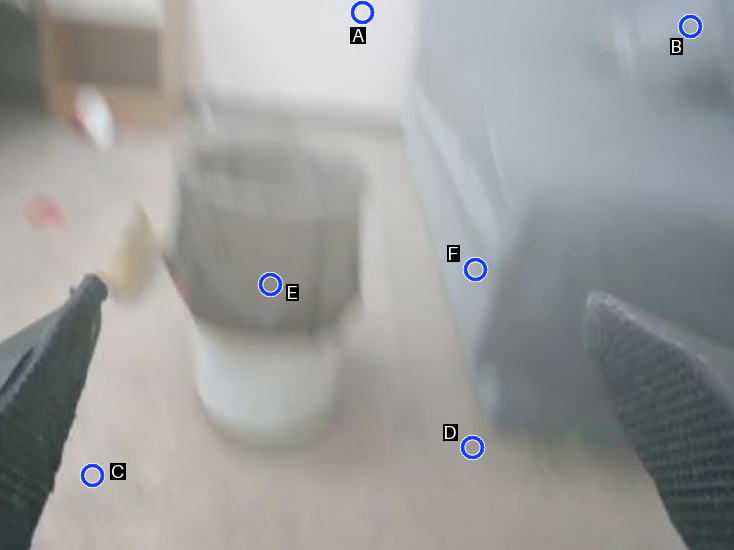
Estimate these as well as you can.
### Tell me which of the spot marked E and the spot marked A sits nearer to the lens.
spot marked E

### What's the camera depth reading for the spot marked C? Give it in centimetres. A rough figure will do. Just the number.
60

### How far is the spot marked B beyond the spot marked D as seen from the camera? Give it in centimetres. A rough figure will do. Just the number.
45

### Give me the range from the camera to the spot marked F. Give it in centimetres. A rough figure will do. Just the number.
88

